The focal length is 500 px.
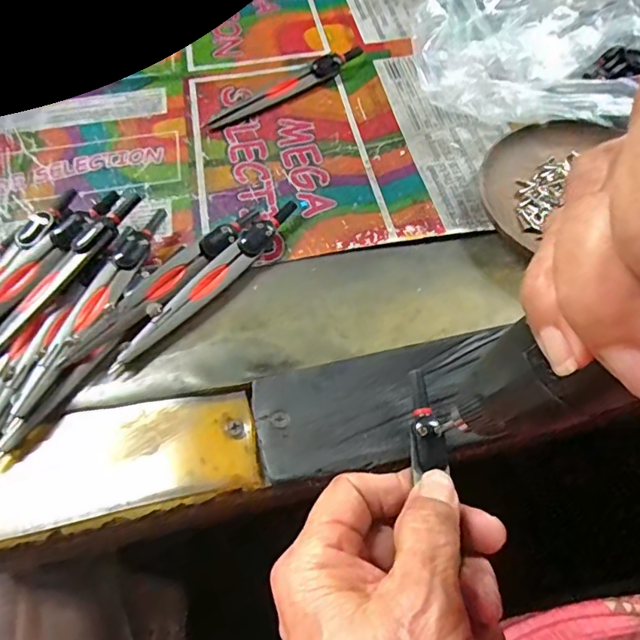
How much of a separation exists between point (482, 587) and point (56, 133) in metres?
0.36

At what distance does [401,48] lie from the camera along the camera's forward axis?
38.2 centimetres

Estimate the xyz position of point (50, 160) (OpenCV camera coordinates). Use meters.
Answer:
(-0.173, -0.102, 0.321)

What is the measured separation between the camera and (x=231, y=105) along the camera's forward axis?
13.25 inches

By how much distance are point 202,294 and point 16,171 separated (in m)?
0.17

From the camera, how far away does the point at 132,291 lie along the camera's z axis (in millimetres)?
247

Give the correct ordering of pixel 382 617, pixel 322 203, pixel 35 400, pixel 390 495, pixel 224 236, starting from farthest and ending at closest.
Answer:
pixel 322 203 → pixel 224 236 → pixel 35 400 → pixel 390 495 → pixel 382 617

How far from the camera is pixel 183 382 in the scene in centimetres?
23.2

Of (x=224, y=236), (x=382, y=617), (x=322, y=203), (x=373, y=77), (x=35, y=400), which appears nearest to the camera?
(x=382, y=617)

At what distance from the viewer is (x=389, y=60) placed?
368 millimetres

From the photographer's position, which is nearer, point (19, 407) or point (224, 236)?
point (19, 407)

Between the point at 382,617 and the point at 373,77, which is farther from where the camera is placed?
the point at 373,77

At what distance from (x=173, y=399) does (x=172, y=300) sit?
0.05 metres

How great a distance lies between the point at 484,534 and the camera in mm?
188

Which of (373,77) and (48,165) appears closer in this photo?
(48,165)

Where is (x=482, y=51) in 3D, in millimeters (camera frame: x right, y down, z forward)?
(104, -172, 319)

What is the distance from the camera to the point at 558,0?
40.0 cm

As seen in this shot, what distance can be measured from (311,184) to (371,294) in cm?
8.8

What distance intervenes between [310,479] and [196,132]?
9.56 inches

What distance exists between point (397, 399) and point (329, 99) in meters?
0.23

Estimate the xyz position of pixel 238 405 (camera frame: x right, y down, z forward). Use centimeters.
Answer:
(-3.8, 4.0, 23.1)

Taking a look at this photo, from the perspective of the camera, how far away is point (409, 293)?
0.26 m

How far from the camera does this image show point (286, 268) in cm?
27.3
